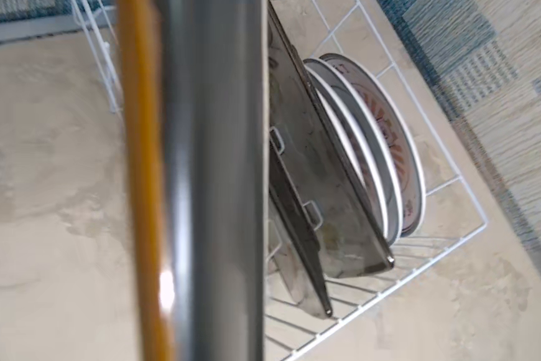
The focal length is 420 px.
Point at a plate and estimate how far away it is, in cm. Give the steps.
Pixel: (405, 160)
Endpoints: (349, 59), (422, 220)
Apparent span = √((422 - 349)² + (220 - 59)²) = 177 px
True span ≈ 15.2 cm
Distance = focal length · true span / apparent span = 420 · 15.2 / 177 = 36.1 cm
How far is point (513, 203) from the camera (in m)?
0.697
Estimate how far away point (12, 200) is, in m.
0.395
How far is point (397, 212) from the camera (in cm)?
34.9
